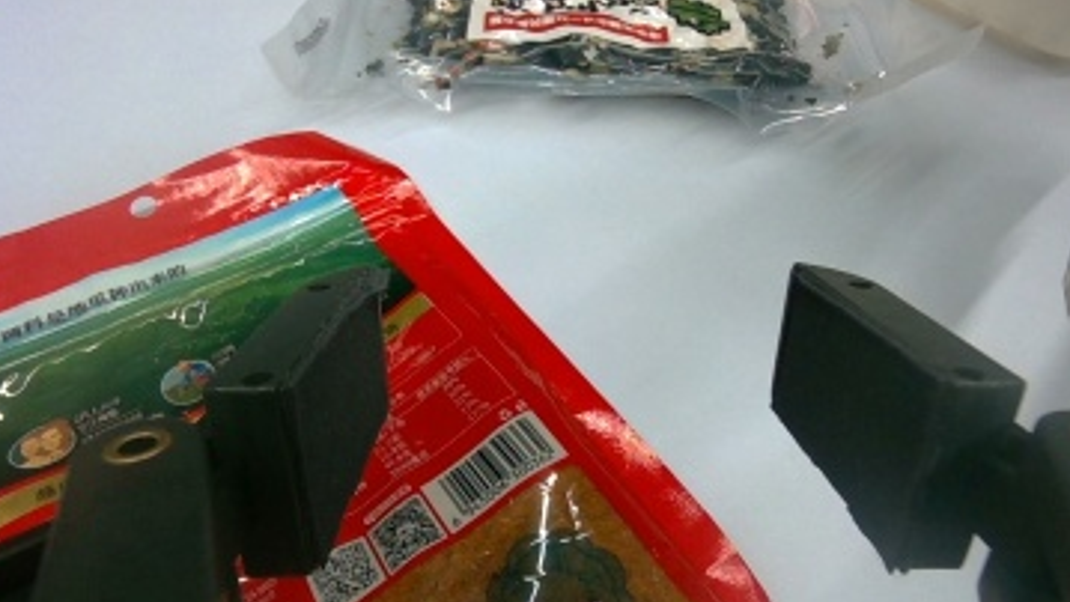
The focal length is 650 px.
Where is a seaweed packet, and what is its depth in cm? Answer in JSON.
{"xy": [776, 49], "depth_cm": 26.9}
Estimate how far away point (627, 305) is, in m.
0.202
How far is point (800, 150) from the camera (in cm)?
25.6
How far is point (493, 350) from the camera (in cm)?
16.8
